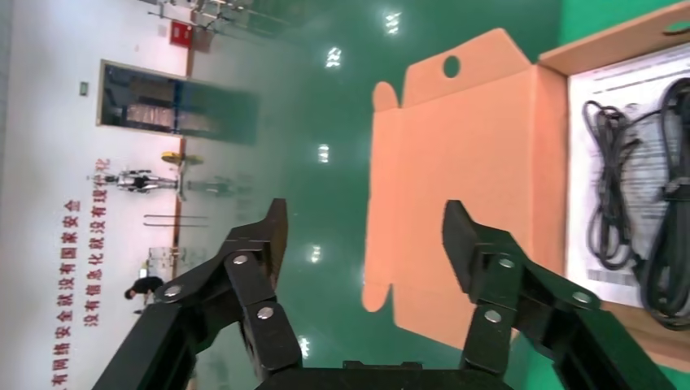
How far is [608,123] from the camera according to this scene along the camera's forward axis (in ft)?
0.89

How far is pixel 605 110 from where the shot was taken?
27.6cm

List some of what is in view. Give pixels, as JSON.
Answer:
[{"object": "lid", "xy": [464, 162]}]
